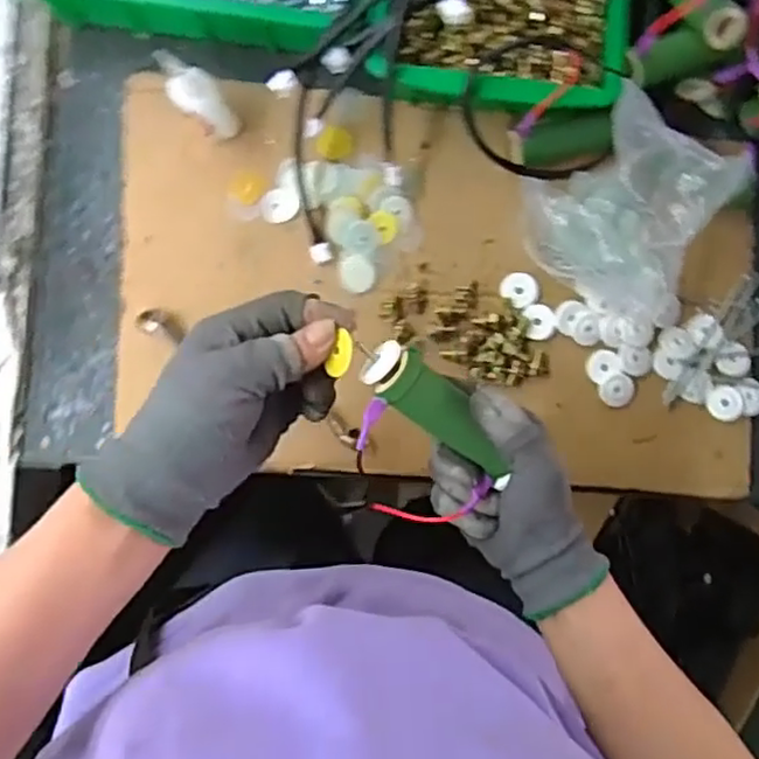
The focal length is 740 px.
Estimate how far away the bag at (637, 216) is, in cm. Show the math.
Opposite edges: (650, 99), (547, 273)
True size ≈ 14.9 cm
Size in the image = √((650 − 547)² + (273 − 99)²) = 202 px
Depth = focal length × true size ÷ size in the image = 740 × 14.9 ÷ 202 = 54.6 cm
